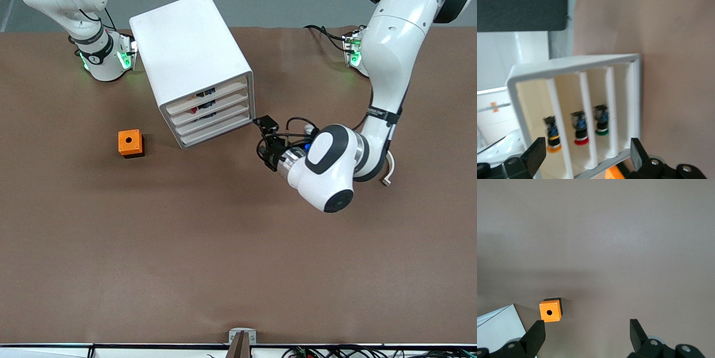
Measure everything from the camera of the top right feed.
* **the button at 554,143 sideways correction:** left 3.5in
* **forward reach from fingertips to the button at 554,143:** 6.4in
